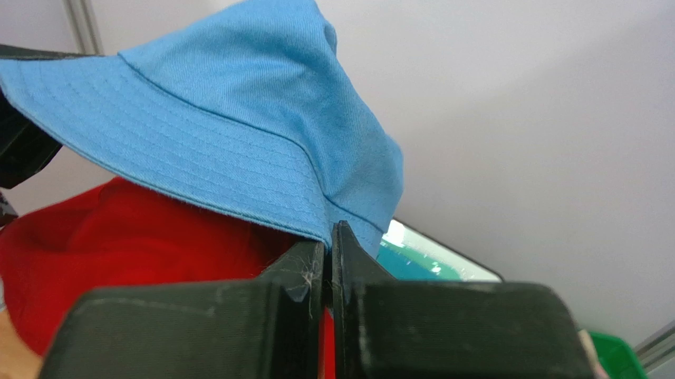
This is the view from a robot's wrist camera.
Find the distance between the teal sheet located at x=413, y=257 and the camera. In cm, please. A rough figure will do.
55 cm
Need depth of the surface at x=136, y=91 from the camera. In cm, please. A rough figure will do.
15 cm
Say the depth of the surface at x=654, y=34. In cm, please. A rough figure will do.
40 cm
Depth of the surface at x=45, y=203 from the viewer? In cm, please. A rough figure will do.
69 cm
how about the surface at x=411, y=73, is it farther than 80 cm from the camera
no
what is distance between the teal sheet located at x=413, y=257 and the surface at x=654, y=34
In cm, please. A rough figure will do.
42 cm
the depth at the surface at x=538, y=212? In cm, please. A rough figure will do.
57 cm
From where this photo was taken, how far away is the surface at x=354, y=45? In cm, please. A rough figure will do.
52 cm
